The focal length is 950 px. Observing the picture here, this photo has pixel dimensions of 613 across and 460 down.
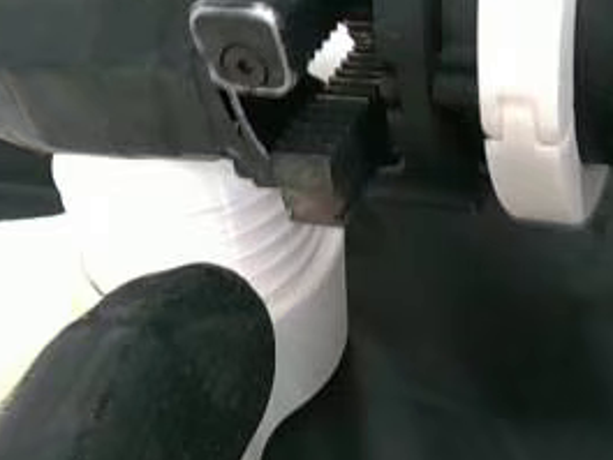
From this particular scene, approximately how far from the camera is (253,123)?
0.12 metres

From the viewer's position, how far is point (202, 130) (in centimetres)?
13.1

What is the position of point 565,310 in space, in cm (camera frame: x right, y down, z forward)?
(6.1, 1.9, 21.7)

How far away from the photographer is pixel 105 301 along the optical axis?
0.09 m

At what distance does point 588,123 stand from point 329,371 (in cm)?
11.1

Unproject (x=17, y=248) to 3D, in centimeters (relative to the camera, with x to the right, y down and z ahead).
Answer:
(-6.9, 0.4, 23.3)

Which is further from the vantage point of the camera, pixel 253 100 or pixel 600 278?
pixel 600 278

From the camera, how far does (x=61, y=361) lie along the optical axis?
0.07 m

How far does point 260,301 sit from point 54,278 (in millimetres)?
134

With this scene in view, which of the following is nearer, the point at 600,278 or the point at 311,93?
the point at 311,93

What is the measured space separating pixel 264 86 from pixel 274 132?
1.2 centimetres

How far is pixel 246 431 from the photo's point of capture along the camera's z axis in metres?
0.10

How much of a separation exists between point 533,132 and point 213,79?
41 mm

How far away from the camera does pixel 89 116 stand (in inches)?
5.62

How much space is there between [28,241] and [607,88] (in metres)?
0.16

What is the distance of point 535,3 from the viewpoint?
0.10 m

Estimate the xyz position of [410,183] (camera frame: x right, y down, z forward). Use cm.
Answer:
(1.5, -0.7, 13.3)

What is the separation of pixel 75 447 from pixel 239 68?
0.06 meters

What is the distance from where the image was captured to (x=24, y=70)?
0.471 ft

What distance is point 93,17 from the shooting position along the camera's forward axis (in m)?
0.14
